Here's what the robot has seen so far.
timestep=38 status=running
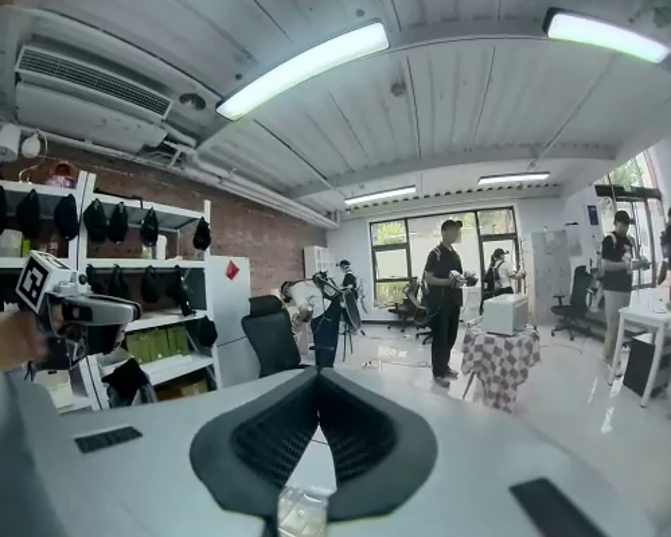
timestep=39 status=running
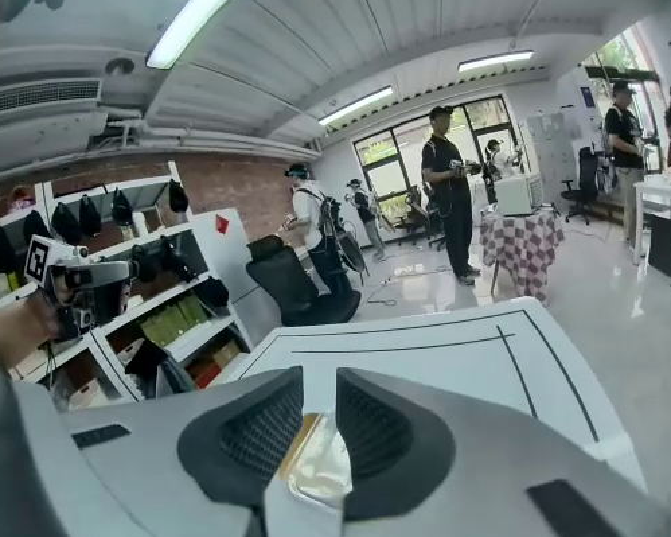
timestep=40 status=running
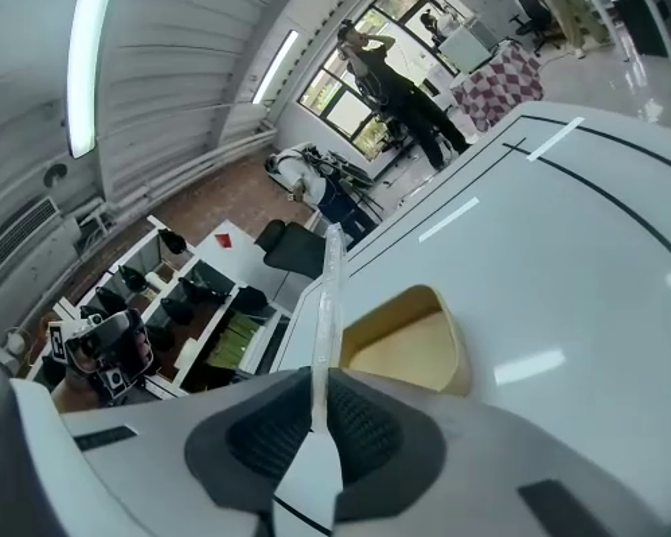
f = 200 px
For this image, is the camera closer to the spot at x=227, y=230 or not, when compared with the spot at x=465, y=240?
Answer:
no
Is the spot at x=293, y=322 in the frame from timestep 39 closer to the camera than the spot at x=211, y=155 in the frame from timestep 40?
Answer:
yes
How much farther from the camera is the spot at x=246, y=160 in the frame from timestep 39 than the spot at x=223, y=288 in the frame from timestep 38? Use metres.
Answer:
1.21
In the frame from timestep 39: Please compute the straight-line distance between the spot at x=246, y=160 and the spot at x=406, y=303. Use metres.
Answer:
3.29
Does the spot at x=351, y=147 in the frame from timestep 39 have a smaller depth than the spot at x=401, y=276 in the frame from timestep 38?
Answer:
yes
